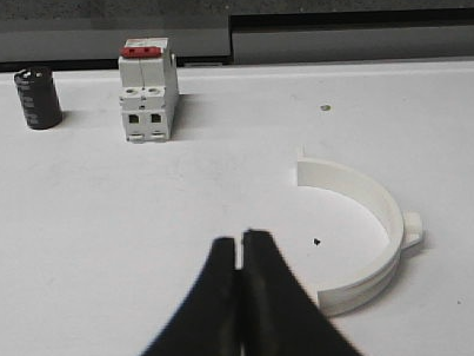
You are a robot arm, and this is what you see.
Measure longest side of the black cylinder. (Unit: m) Format: JSON

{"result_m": 0.053}

width of the black cylinder in m? Format: JSON

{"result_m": 0.028}

Quick one: depth of the black cylinder in m? Format: JSON

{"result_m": 0.477}

